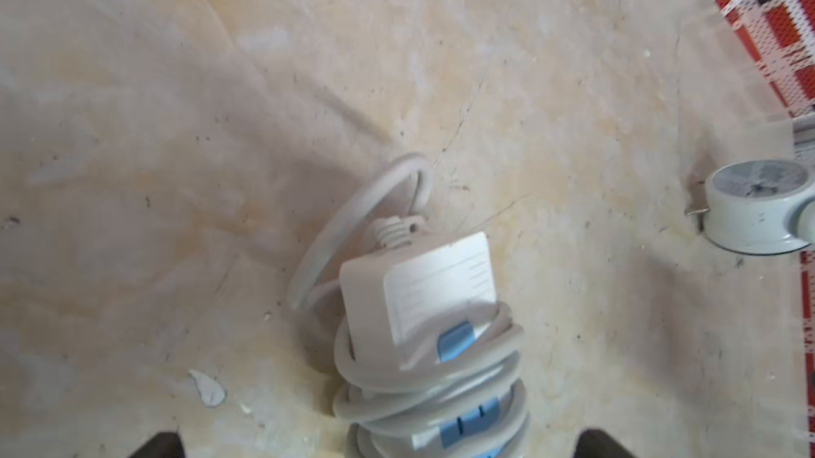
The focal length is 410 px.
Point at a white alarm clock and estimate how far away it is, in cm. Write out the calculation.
Pixel: (775, 202)
Opposite edges: (780, 159), (784, 252)
Size in the image = √((784 − 780)² + (252 − 159)²) = 93 px
Actual size ≈ 8.1 cm
Distance from the camera = focal length × actual size / size in the image = 410 × 8.1 / 93 = 35.7 cm
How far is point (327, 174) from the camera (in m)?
0.20
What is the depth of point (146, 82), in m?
0.16
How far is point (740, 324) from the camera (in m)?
0.43
